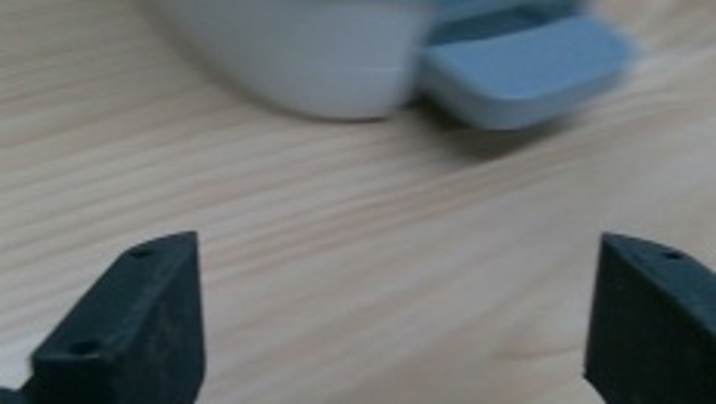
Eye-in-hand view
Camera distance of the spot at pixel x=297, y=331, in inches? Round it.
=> Its depth is about 6 in.
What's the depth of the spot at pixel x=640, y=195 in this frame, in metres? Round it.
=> Roughly 0.21 m.
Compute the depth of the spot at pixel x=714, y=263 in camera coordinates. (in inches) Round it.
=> Depth: 8 in.
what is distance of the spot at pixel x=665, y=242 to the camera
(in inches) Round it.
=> Around 8 in.
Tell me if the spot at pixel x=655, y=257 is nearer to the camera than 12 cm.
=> Yes
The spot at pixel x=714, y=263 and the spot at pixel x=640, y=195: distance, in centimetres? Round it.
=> ~3 cm
